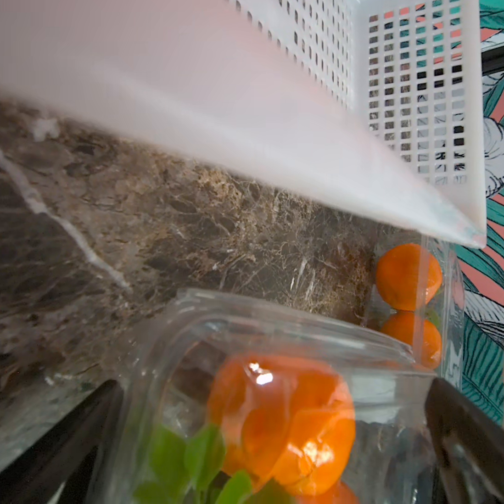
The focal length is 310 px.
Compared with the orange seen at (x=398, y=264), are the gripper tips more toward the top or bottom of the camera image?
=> bottom
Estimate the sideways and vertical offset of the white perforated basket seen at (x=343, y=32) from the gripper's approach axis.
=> right by 6.5 centimeters / up by 10.4 centimeters
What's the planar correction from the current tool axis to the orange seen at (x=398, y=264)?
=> right by 12.7 centimeters / down by 8.9 centimeters
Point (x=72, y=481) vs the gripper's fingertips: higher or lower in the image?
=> lower
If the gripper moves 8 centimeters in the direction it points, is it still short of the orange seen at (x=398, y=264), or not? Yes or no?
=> yes
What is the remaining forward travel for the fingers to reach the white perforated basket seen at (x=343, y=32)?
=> 26.3 centimeters
